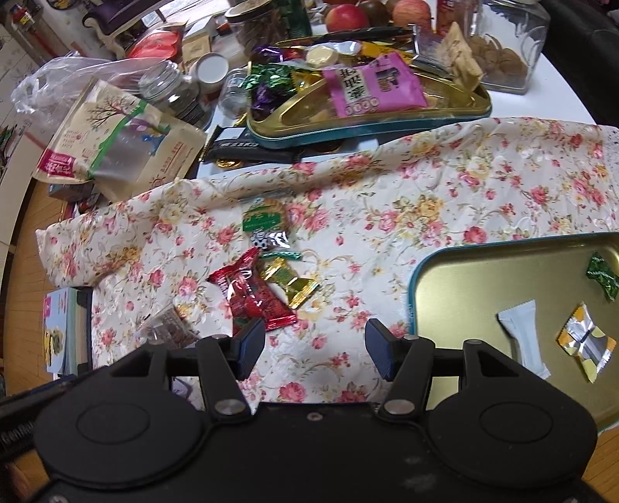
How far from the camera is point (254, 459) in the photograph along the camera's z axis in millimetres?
42

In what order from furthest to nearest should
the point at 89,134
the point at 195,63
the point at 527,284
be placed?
the point at 195,63
the point at 89,134
the point at 527,284

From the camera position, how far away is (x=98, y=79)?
0.28m

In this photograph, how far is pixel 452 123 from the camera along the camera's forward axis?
0.28 meters

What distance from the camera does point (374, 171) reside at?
0.992 feet

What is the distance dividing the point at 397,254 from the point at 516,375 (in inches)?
8.65

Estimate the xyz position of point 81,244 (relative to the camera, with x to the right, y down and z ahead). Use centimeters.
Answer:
(-33.4, -1.4, 31.0)

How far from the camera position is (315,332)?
0.880ft

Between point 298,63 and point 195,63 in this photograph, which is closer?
point 298,63

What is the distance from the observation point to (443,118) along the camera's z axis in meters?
0.28

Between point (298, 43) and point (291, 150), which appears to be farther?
point (298, 43)

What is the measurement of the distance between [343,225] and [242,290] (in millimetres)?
122

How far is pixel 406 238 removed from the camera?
0.28 m

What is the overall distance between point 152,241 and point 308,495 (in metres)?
0.37

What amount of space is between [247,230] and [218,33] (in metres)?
0.50

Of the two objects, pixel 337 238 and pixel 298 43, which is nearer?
pixel 337 238

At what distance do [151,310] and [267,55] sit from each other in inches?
14.39

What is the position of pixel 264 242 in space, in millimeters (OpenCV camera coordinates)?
(-53, -13, 290)

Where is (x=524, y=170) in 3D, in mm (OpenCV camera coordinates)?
(252, -101, 273)

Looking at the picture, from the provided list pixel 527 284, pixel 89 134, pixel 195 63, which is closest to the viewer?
pixel 527 284

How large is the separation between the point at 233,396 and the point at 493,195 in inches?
12.50

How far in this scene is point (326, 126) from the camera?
0.938ft

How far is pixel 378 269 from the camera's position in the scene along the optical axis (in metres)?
0.28
